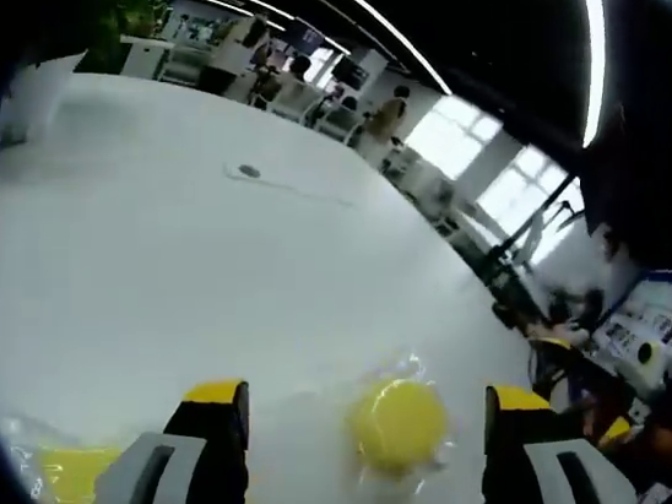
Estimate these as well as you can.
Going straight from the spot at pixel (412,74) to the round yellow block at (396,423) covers 6.57 metres.
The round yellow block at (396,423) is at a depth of 0.16 metres.
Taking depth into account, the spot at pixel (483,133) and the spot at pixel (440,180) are 1.32 metres apart.
